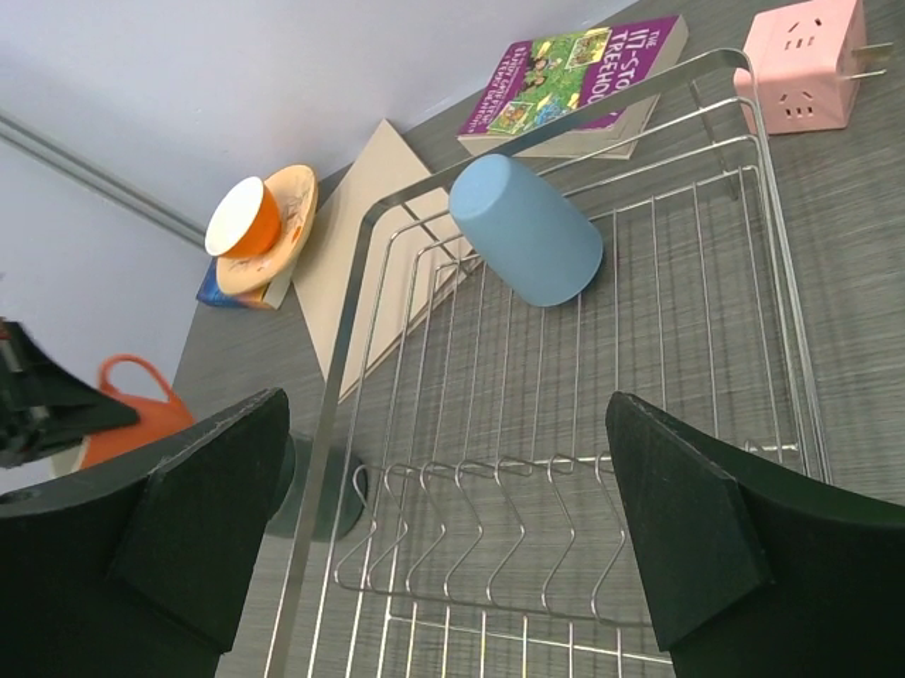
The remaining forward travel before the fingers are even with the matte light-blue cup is 8 inches.
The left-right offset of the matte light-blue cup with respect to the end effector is 2 inches right.
